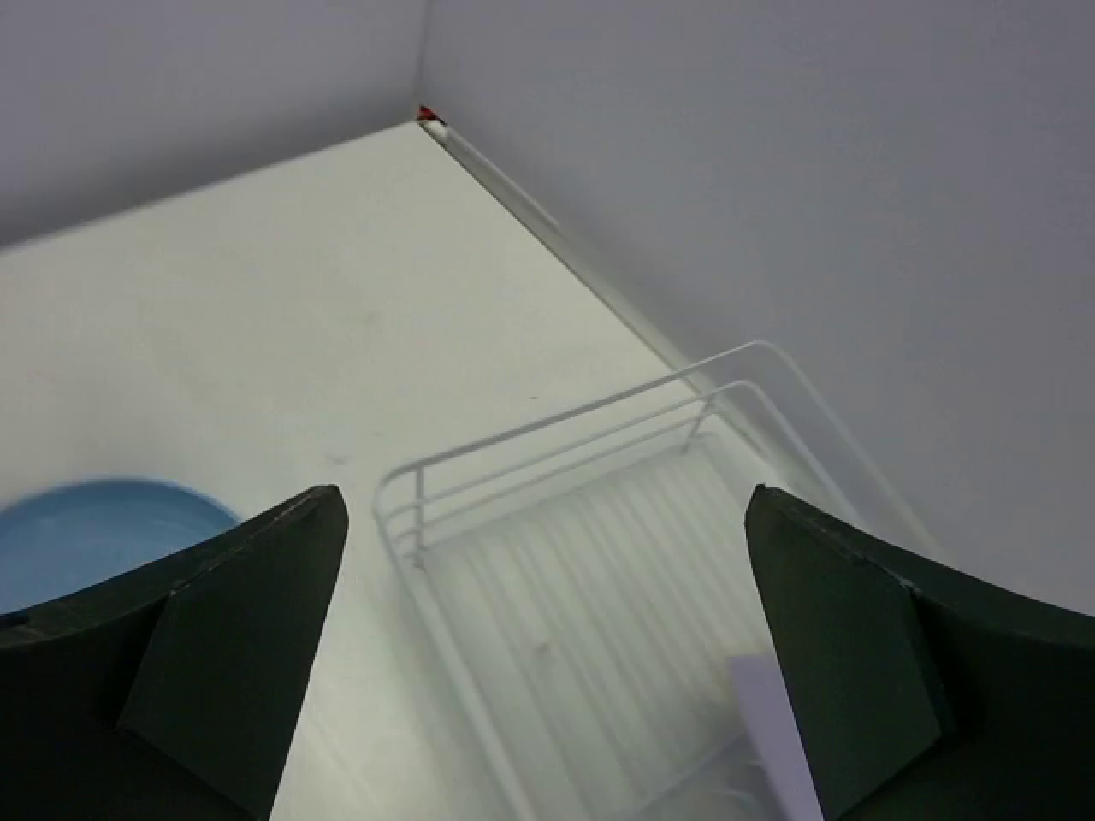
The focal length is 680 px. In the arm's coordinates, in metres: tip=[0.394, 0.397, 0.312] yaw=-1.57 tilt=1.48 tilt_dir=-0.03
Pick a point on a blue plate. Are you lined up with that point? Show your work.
Blue plate: at (71, 537)
Where the gripper would land, going straight down: (417, 738)
Gap right in the image ≈ -0.217 m
Gap up in the image ≈ 0.097 m
Image right, in the arm's axes = (cos(yaw), sin(yaw)) = (cos(-1.57), sin(-1.57)) = (0.001, -1.000)
Image up, in the arm's axes = (-sin(yaw), cos(yaw)) = (1.000, 0.001)
Move = gap right * image right + gap up * image up = -0.217 * (0.001, -1.000) + 0.097 * (1.000, 0.001) = (0.097, 0.217) m
Target = tip + move = (0.394, 0.397) + (0.097, 0.217) = (0.491, 0.614) m
Length of the move = sqrt(0.097^2 + 0.217^2) = 0.238 m
Lined up (within 0.02 m)? 0.238 >= 0.02, so no
